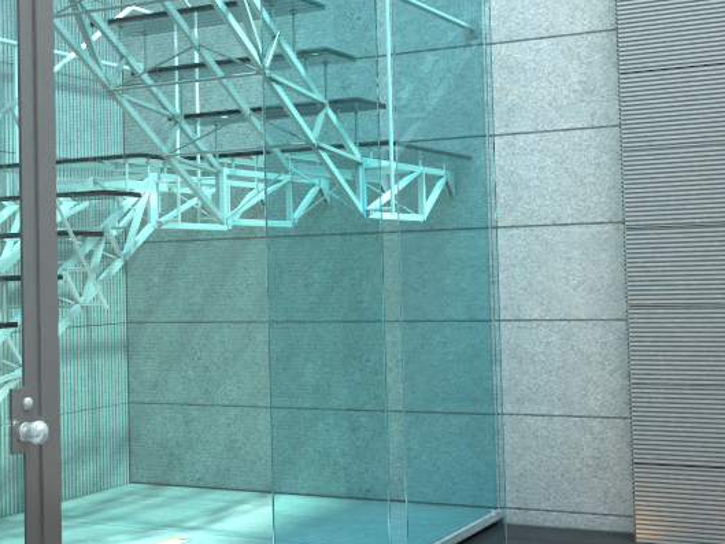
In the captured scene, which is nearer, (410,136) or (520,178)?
(410,136)

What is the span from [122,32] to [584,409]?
2867 mm

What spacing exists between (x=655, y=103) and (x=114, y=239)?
262 cm

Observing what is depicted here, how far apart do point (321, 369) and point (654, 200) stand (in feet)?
6.20

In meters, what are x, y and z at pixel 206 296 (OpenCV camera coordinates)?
(-0.43, 0.07, 3.32)

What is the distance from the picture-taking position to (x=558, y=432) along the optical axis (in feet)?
17.0

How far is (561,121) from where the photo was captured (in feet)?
16.9

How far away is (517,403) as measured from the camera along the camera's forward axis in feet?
17.3

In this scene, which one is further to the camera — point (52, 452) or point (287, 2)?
point (287, 2)

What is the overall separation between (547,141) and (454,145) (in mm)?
957

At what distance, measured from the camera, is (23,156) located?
2683mm

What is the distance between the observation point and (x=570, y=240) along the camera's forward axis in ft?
16.9

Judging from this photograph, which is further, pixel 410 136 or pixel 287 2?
pixel 410 136

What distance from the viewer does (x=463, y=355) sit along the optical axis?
435cm

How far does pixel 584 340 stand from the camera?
5.13 metres

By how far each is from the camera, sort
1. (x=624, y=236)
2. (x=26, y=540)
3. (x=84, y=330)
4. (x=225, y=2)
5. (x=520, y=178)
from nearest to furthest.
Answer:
(x=26, y=540)
(x=84, y=330)
(x=225, y=2)
(x=624, y=236)
(x=520, y=178)

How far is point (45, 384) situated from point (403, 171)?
6.62 ft

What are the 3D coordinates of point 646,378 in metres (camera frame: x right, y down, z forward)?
(1.12, 0.42, 4.84)

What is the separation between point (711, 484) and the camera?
186 inches

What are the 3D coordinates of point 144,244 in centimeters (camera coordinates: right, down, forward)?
(-55, -7, 307)

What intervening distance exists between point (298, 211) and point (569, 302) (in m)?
1.94

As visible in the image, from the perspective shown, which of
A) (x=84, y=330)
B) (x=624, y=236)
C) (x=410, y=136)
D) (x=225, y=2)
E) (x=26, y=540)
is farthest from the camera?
(x=624, y=236)

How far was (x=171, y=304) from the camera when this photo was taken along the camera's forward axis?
318 cm
